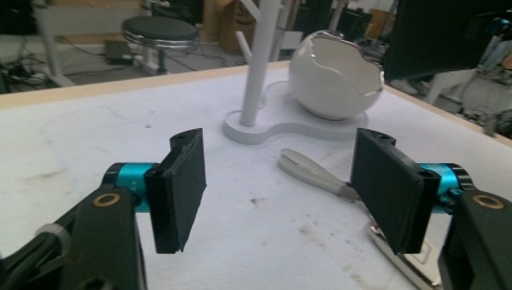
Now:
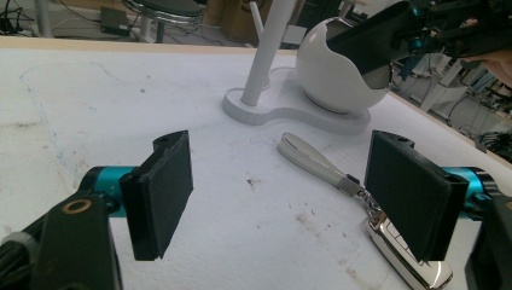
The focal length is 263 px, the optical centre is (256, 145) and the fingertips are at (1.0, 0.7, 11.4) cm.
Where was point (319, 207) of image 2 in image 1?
[321, 217]
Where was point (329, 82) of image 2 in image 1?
[321, 93]
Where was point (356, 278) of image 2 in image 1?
[361, 282]
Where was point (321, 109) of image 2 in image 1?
[318, 119]
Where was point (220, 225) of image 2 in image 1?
[228, 246]
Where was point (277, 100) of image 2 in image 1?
[274, 117]
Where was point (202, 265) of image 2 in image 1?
[214, 285]
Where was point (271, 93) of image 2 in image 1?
[268, 110]
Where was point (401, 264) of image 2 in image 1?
[405, 264]
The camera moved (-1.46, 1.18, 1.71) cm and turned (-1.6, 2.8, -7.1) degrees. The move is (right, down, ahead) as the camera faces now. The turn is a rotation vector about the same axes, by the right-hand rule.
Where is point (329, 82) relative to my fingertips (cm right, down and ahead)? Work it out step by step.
Same point in image 1: (321, 93)
Lens distortion: small
With the camera's turn undone = (321, 93) rotated by (1.6, -2.8, 7.1) degrees = (314, 94)
Disparity in x = 314 - 329 = -15 px
Pixels from centre = 314 - 256 = 58 px
Depth = (focal length · move right - pixels from centre · move ahead) / disparity = (263 · (-1.46) - 58 · 1.71) / (-15) = (-383.98 - 99.18) / (-15) = -483.16 / (-15) = 32.2 cm
Right of the camera = (x - centre x) · depth / focal length = (329 - 256) · 32.2 / 263 = 8.9 cm
Down from the camera = (y - centre y) · depth / focal length = (82 - 145) · 32.2 / 263 = -7.7 cm
Offset = (right, down, depth) - fingertips = (8.9, -7.7, 32.2) - (1.0, 0.7, 11.4) = (7.9, -8.4, 20.8) cm
Would closing now pinch that exact spot? no
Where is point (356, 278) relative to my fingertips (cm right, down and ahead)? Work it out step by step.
Same point in image 1: (361, 282)
Lens distortion: small
With the camera's turn undone = (361, 282) rotated by (1.6, -2.8, 7.1) degrees = (328, 281)
Disparity in x = 328 - 356 = -28 px
Pixels from centre = 328 - 256 = 72 px
Depth = (focal length · move right - pixels from centre · move ahead) / disparity = (263 · (-1.46) - 72 · 1.71) / (-28) = (-383.98 - 123.12) / (-28) = -507.1 / (-28) = 18.1 cm
Right of the camera ≈ 7.0 cm
Down from the camera ≈ 9.3 cm
Offset = (right, down, depth) - fingertips = (7.0, 9.3, 18.1) - (1.0, 0.7, 11.4) = (6.0, 8.6, 6.7) cm
Would closing now pinch that exact spot? no
